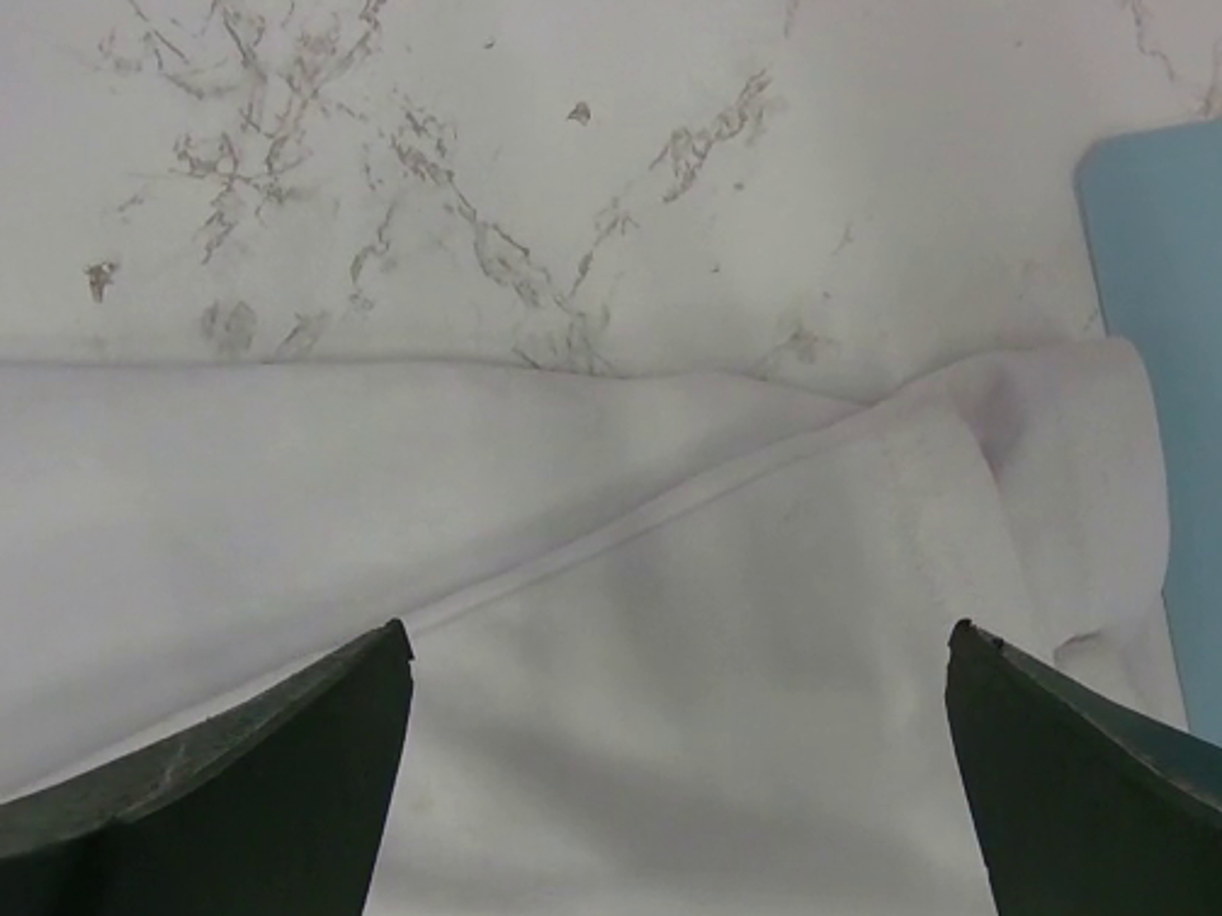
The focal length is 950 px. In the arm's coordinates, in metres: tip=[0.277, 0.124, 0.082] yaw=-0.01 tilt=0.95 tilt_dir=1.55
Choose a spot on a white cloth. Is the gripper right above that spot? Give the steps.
White cloth: at (679, 856)
Going straight down, the gripper lands at: (677, 637)
Error right in the picture ≈ 0.000 m
Error up in the picture ≈ -0.050 m
Picture right, in the arm's axes = (cos(yaw), sin(yaw)) = (cos(-0.01), sin(-0.01)) = (1.000, -0.010)
Picture up, in the arm's axes = (-sin(yaw), cos(yaw)) = (0.010, 1.000)
Move = error right * picture right + error up * picture up = 0.000 * (1.000, -0.010) + (-0.050) * (0.010, 1.000) = (-0.001, -0.050) m
Target = tip + move = (0.277, 0.124) + (-0.001, -0.050) = (0.276, 0.074) m
Length of the move = sqrt((-0.001)^2 + (-0.050)^2) = 0.050 m
Lined up (within 0.02 m)? 0.050 >= 0.02, so no
